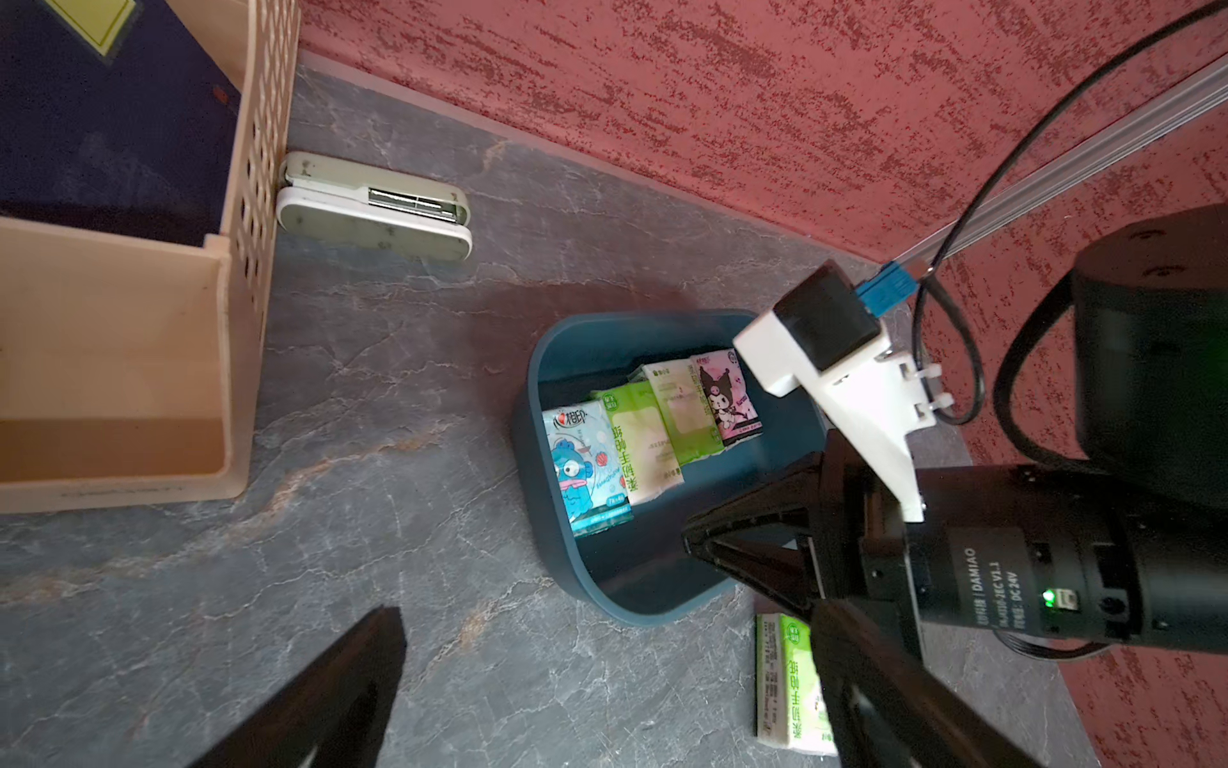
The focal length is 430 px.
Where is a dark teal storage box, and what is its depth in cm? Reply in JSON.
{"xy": [629, 569], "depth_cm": 28.2}
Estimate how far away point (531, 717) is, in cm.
22.8
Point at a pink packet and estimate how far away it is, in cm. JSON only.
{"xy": [723, 382], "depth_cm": 35.2}
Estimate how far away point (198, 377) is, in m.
0.199
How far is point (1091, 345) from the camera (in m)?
0.125
